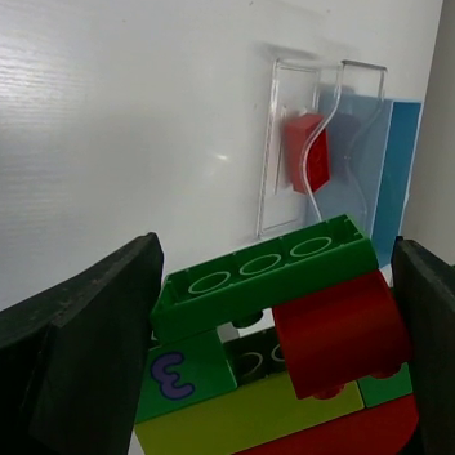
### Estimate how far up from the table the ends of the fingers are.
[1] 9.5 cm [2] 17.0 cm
2

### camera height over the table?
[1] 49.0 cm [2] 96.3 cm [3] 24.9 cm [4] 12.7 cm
3

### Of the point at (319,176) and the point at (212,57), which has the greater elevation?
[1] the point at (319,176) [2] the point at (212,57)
1

